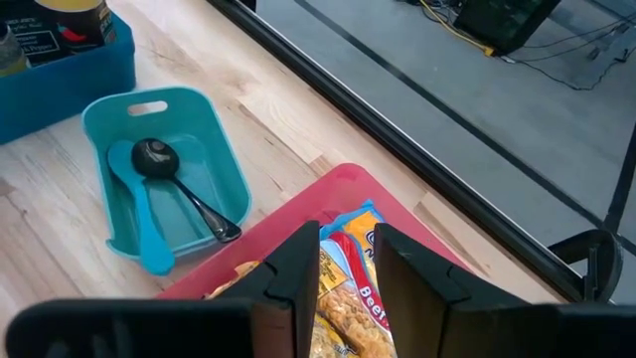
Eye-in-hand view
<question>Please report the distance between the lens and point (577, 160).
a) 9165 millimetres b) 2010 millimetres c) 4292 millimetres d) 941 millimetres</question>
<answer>b)</answer>
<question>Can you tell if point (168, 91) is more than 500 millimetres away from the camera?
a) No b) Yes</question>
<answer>a)</answer>
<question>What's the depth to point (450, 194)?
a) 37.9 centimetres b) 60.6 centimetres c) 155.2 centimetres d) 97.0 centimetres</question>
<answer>a)</answer>
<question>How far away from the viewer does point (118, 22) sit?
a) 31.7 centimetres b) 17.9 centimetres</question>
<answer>a)</answer>
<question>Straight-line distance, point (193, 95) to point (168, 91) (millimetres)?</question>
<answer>23 millimetres</answer>
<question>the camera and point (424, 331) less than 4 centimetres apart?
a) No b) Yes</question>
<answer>a)</answer>
